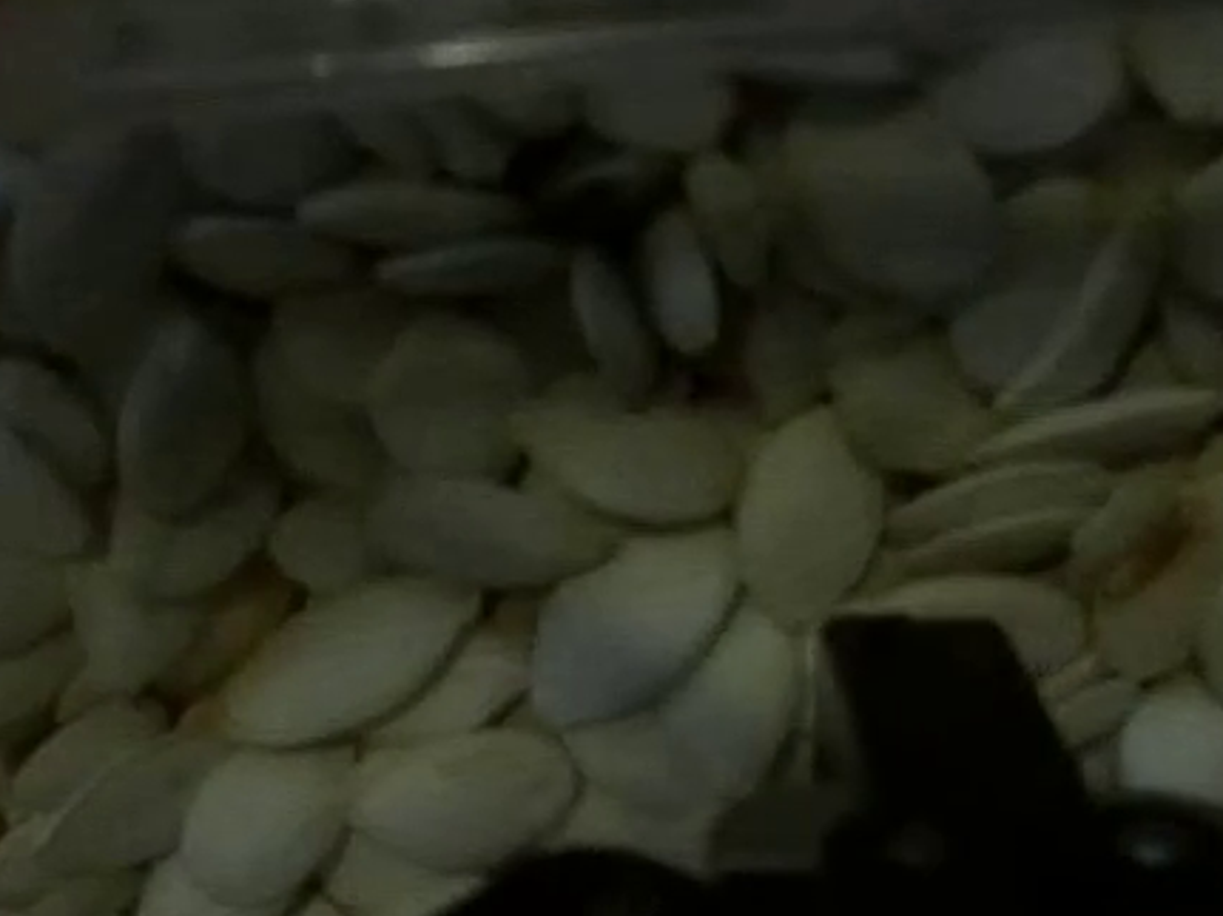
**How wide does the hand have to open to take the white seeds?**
Roughly 1.2 centimeters

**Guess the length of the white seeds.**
Roughly 2.0 centimeters

